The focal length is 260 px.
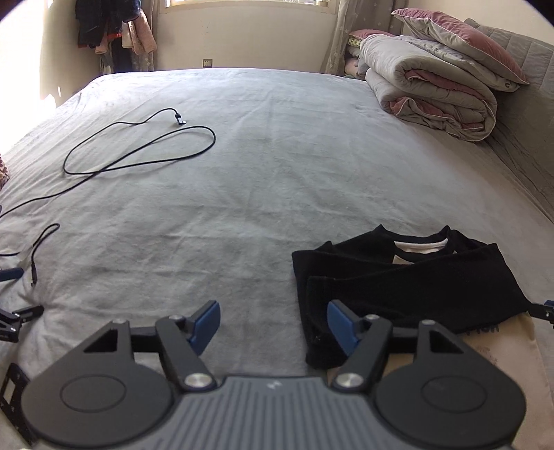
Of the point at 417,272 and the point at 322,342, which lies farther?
the point at 417,272

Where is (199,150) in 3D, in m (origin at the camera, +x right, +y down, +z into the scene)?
(-0.147, -0.188, 0.484)

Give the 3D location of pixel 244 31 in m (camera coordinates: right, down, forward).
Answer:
(-0.233, -1.766, 1.602)

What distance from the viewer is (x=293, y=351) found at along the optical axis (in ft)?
0.80

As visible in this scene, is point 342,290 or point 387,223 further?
point 387,223

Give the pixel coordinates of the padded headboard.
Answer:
[529,114]

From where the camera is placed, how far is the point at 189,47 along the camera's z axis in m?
1.67

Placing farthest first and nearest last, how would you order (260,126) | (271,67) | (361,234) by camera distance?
1. (271,67)
2. (260,126)
3. (361,234)

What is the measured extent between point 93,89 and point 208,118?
86.2 cm

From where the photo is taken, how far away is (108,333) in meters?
0.08

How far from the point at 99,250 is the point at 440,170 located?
72.2 cm

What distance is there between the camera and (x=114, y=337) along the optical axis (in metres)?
0.08

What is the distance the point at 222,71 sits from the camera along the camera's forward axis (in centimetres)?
100.2

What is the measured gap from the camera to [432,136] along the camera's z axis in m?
0.68

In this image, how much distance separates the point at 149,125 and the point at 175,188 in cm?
31.9

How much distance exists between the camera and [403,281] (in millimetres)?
296

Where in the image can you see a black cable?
[136, 150]

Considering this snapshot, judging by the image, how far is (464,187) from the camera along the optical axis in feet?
1.61

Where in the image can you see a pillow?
[464,37]

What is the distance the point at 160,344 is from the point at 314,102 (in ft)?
2.73

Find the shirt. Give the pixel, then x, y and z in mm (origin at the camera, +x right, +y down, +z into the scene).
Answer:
[415,283], at (183, 51, 295)
